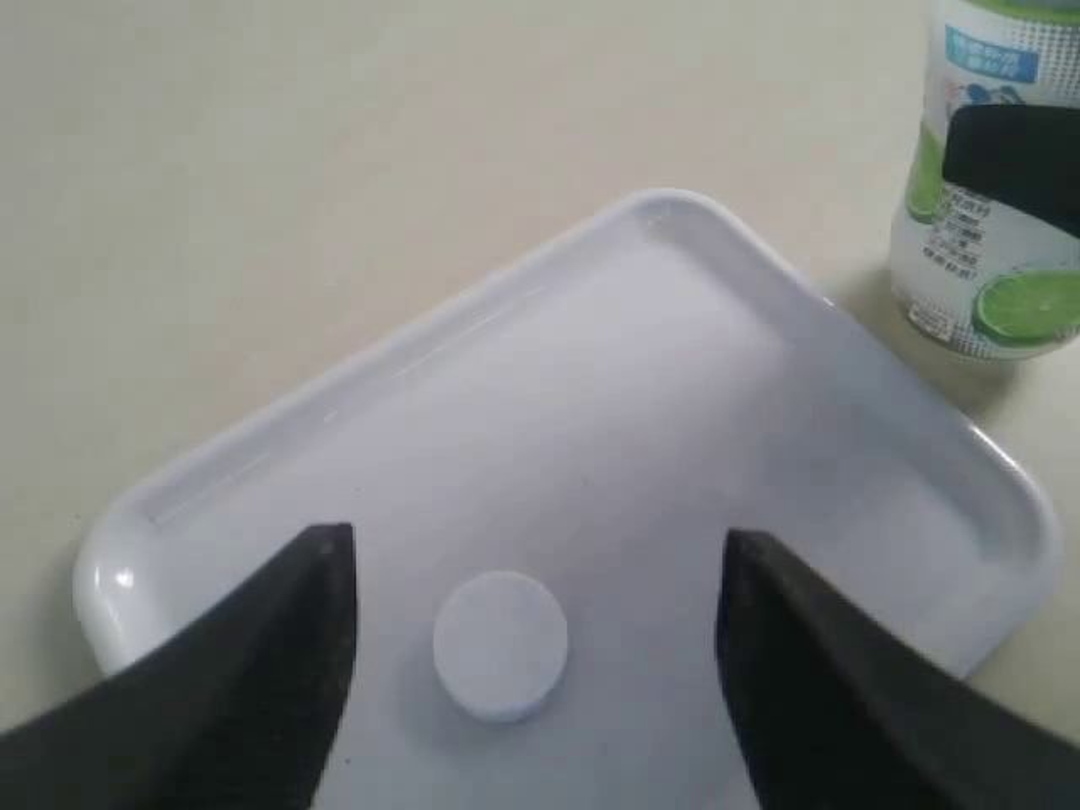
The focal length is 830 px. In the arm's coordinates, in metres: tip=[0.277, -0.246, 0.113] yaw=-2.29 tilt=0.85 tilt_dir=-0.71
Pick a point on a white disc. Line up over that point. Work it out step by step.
White disc: at (500, 625)
Where the gripper would land: (544, 697)
Error right in the picture ≈ -0.014 m
Error up in the picture ≈ 0.020 m
Picture right, in the arm's axes = (cos(yaw), sin(yaw)) = (cos(-2.29), sin(-2.29)) = (-0.659, -0.752)
Picture up, in the arm's axes = (-sin(yaw), cos(yaw)) = (0.752, -0.659)
Move = error right × picture right + error up × picture up = -0.014 × (-0.659, -0.752) + 0.020 × (0.752, -0.659) = (0.024, -0.003) m
Goal = tip + move = (0.277, -0.246) + (0.024, -0.003) = (0.301, -0.249) m
Distance to move = √(0.024² + (-0.003)²) = 0.024 m
Lined up before moving (within 0.02 m)? 0.024 ≥ 0.02, so no
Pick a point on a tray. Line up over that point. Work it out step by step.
Tray: at (647, 388)
Where the gripper would land: (544, 697)
Error right in the picture ≈ 0.037 m
Error up in the picture ≈ 0.105 m
Picture right, in the arm's axes = (cos(yaw), sin(yaw)) = (cos(-2.29), sin(-2.29)) = (-0.659, -0.752)
Picture up, in the arm's axes = (-sin(yaw), cos(yaw)) = (0.752, -0.659)
Move = error right × picture right + error up × picture up = 0.037 × (-0.659, -0.752) + 0.105 × (0.752, -0.659) = (0.055, -0.097) m
Goal = tip + move = (0.277, -0.246) + (0.055, -0.097) = (0.332, -0.343) m
Distance to move = √(0.055² + (-0.097)²) = 0.112 m
Lined up before moving (within 0.02 m)? 0.112 ≥ 0.02, so no
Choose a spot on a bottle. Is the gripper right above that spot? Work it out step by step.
Bottle: at (984, 257)
Where the gripper would land: (544, 697)
Error right in the picture ≈ 0.130 m
Error up in the picture ≈ 0.116 m
Picture right, in the arm's axes = (cos(yaw), sin(yaw)) = (cos(-2.29), sin(-2.29)) = (-0.659, -0.752)
Picture up, in the arm's axes = (-sin(yaw), cos(yaw)) = (0.752, -0.659)
Move = error right × picture right + error up × picture up = 0.130 × (-0.659, -0.752) + 0.116 × (0.752, -0.659) = (0.002, -0.174) m
Goal = tip + move = (0.277, -0.246) + (0.002, -0.174) = (0.279, -0.420) m
Distance to move = √(0.002² + (-0.174)²) = 0.174 m
Lined up (within 0.02 m)? 0.174 ≥ 0.02, so no
